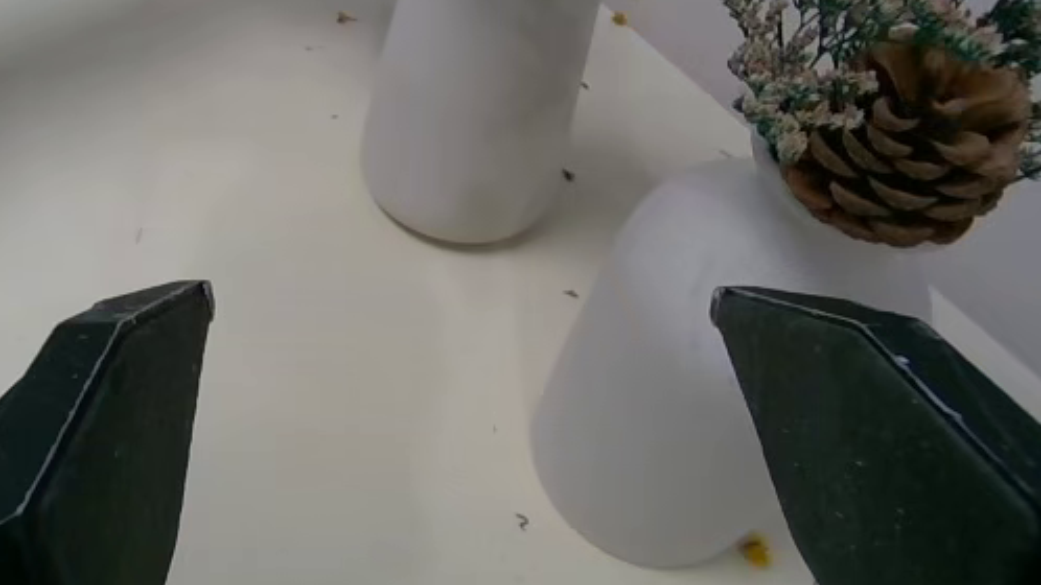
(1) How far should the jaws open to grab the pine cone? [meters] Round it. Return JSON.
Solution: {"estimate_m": 0.04}
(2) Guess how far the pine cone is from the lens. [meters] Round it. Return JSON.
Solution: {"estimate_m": 0.14}
